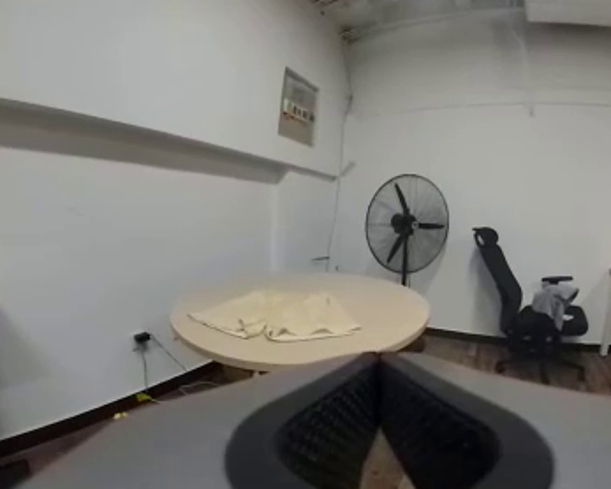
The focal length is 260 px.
Judging by eye, point (351, 328) is 0.75 meters from the camera.
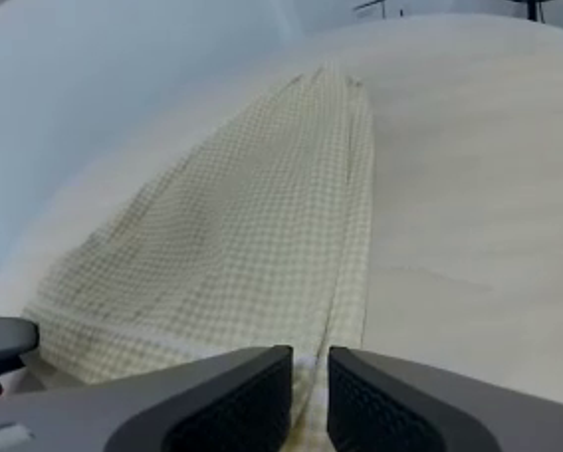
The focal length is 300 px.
Judging by eye, point (167, 64) is 1.00 meters from the camera.
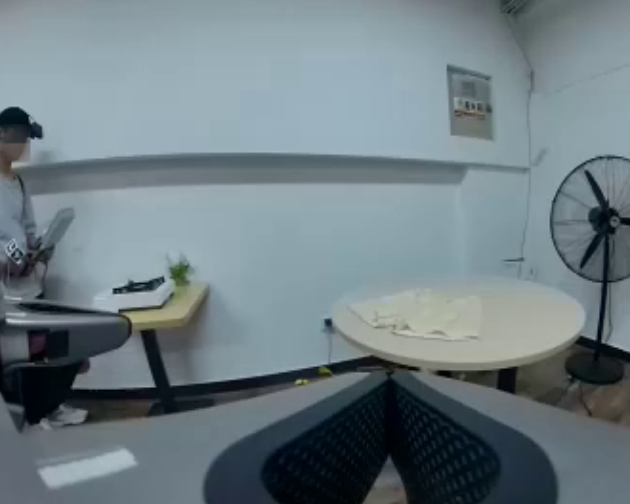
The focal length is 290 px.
Judging by eye, the round table at (541, 317) is 0.71 meters from the camera.
